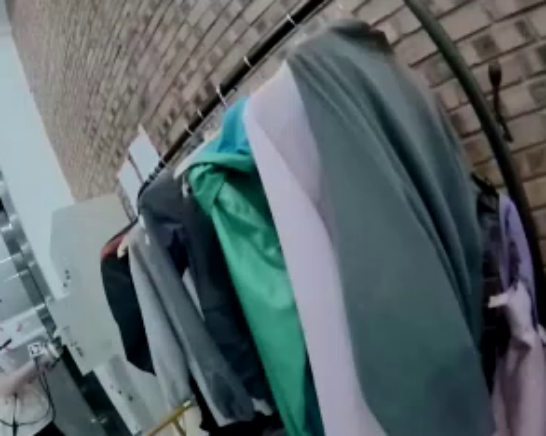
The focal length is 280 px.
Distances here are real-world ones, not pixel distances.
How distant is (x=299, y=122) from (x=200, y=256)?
0.352 m

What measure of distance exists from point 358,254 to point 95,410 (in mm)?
2849

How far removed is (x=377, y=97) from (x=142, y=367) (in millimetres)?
932

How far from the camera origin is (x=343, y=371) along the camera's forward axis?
30.6 centimetres

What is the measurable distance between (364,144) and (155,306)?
65.7 cm

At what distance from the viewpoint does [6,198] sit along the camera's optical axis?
1891 mm

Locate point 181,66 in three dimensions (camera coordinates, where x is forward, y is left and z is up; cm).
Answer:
(101.7, 30.8, 57.5)

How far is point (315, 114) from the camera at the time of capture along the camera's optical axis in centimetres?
29.0

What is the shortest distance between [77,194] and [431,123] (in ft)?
8.327

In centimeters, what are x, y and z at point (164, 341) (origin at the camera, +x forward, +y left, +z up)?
(69.7, 30.2, -33.9)

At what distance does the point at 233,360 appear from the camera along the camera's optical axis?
0.526 m

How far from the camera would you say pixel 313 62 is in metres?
0.303

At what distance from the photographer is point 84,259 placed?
1358mm

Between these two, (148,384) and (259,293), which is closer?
(259,293)

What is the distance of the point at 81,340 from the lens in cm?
114.4

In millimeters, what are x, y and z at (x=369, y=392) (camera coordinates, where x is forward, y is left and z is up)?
(260, -112, -176)

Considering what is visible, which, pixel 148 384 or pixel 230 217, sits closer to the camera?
pixel 230 217

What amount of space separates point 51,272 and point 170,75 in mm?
1946

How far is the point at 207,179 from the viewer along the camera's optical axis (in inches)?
17.73

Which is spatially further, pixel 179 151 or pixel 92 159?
pixel 92 159

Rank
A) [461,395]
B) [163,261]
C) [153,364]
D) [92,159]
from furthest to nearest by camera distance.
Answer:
[92,159], [153,364], [163,261], [461,395]

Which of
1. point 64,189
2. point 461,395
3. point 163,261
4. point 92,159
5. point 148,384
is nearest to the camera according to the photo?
point 461,395

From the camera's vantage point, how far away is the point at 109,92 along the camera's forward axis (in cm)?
137.7
